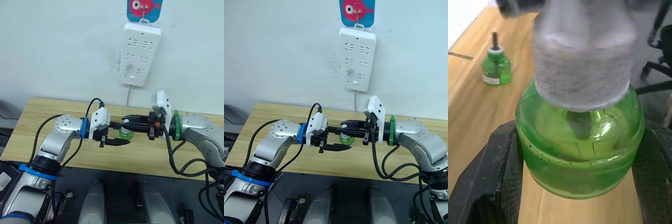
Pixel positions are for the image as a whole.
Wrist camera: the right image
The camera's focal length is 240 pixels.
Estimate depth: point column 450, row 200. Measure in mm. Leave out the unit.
59

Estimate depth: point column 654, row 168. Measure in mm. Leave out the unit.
72

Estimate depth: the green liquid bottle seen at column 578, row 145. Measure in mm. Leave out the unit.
68

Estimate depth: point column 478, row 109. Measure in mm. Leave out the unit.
314

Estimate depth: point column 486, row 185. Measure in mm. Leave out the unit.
60

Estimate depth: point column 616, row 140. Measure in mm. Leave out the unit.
70

